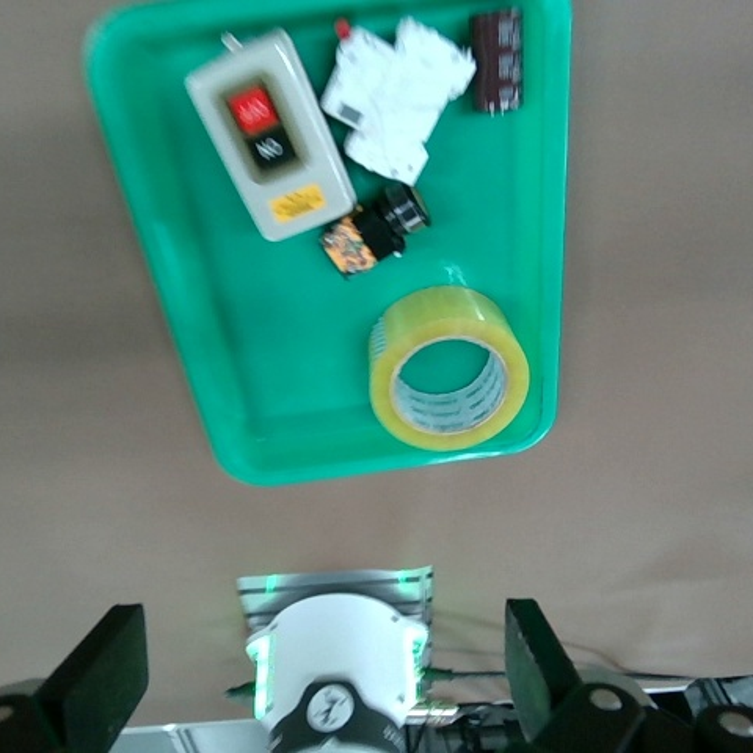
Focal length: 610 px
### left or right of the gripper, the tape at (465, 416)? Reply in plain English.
Right, judging by the image.

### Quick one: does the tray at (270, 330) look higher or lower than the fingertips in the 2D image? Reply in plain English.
In the 2D image, the tray at (270, 330) appears higher than the fingertips.

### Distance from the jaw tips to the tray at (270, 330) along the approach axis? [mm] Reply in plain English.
The tray: 286 millimeters.

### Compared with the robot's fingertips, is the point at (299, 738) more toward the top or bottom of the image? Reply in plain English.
The point at (299, 738) is closer to the bottom edge than the robot's fingertips.

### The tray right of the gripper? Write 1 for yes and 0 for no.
0

